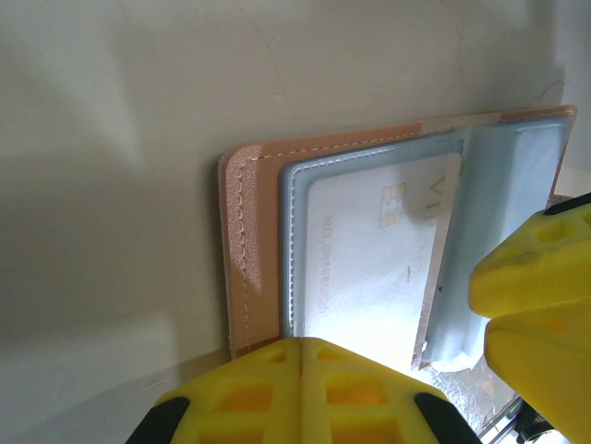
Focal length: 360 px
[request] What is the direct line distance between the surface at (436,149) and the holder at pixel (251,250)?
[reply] It comes to 61 mm.
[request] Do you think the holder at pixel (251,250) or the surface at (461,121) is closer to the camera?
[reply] I'd say the holder at pixel (251,250).
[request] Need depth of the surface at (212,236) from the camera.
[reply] About 77 mm.
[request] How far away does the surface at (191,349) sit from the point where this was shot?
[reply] Approximately 84 mm.
